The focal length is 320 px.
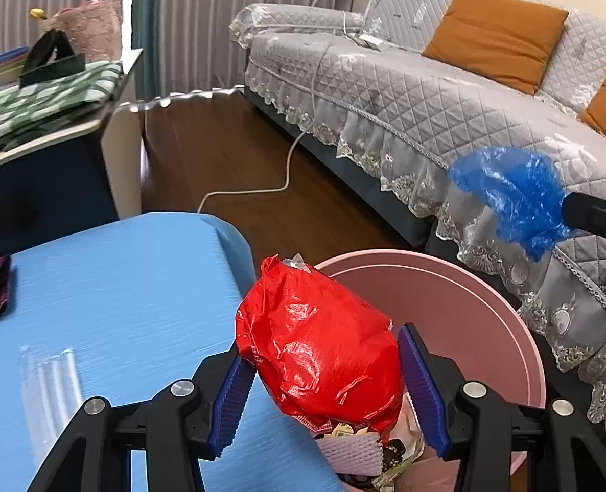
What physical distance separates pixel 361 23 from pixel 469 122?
1471 mm

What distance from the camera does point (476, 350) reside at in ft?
0.963

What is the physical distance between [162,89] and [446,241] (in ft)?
6.291

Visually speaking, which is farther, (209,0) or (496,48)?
(209,0)

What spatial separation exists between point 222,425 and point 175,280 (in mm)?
172

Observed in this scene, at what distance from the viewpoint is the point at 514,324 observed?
0.251m

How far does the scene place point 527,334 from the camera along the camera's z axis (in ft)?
0.769

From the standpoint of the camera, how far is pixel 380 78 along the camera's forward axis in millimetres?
611

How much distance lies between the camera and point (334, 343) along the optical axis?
10.0 centimetres

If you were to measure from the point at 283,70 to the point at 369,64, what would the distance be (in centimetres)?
50.0

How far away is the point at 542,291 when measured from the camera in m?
0.370

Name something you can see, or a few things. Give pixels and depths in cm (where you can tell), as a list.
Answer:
- blue bag (514,197): 13.3 cm
- pink bin (499,324): 26.8 cm
- blue table (125,284): 21.4 cm
- crumpled red plastic bag (325,350): 9.8 cm
- clear plastic wrapper (49,386)

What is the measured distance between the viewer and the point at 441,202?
1.842ft

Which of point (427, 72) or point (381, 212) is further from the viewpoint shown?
point (381, 212)

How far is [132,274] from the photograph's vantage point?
0.732ft

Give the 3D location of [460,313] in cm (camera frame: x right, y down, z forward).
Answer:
(17.1, 7.5, 30.9)

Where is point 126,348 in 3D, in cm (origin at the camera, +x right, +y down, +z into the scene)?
(-11.7, 6.6, 17.5)

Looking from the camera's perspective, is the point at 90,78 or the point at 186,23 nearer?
the point at 90,78
